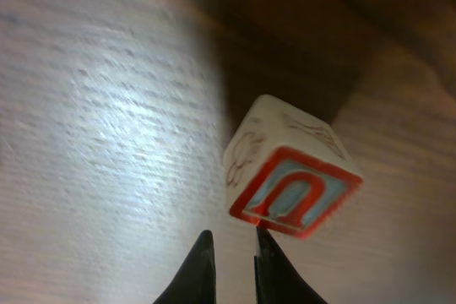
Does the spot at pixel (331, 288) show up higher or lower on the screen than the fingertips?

Lower.

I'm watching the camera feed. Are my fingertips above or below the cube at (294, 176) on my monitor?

Below.

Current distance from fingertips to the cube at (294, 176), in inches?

1.6 in.

